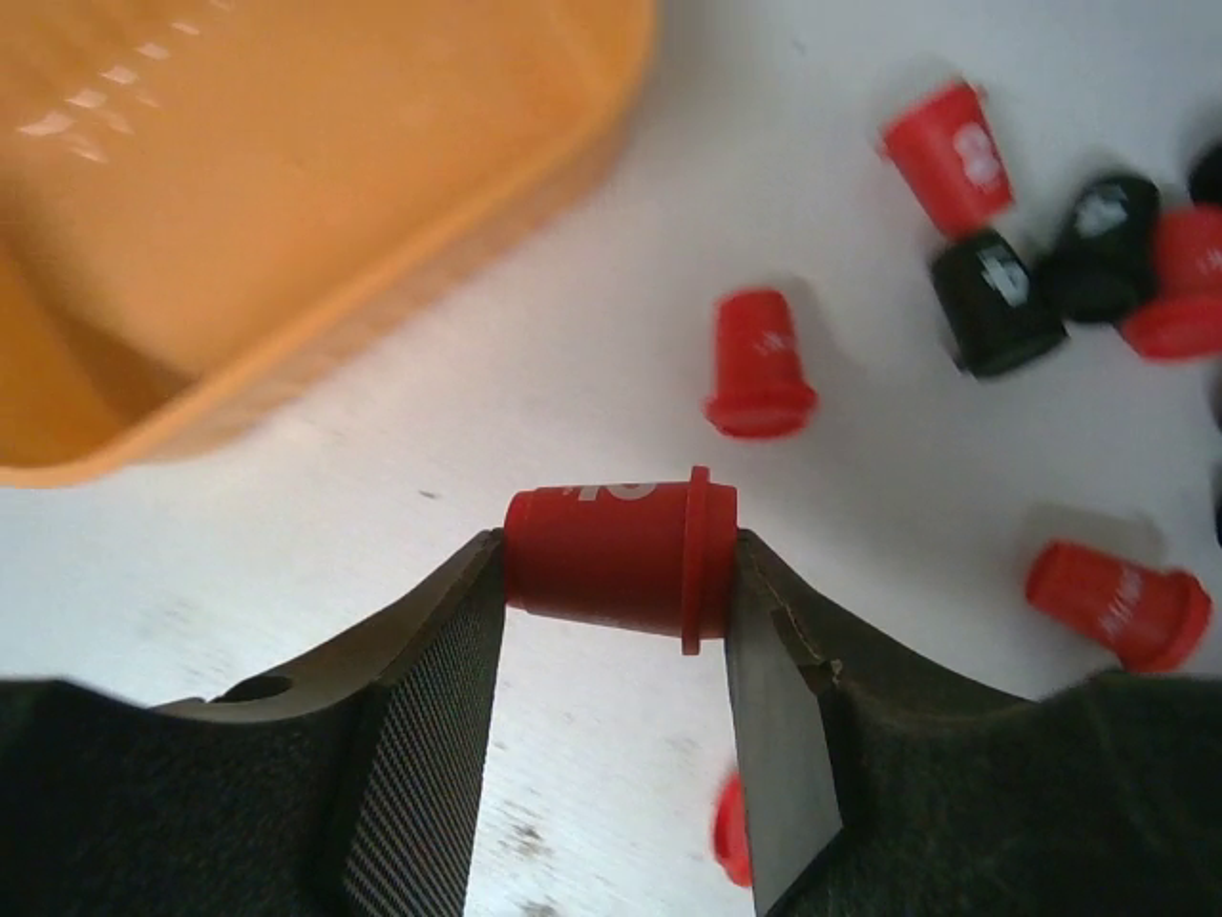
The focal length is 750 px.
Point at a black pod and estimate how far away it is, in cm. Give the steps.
Location: (1003, 325)
Endpoints: (961, 243), (1020, 363)
Size in the image = √((1020 − 961)² + (363 − 243)²) = 134 px
Actual size ≈ 4.3 cm
Depth = focal length × actual size ÷ size in the image = 750 × 4.3 ÷ 134 = 24.1 cm
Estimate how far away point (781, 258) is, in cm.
26.4
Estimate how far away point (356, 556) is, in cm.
26.2
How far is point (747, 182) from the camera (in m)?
0.27
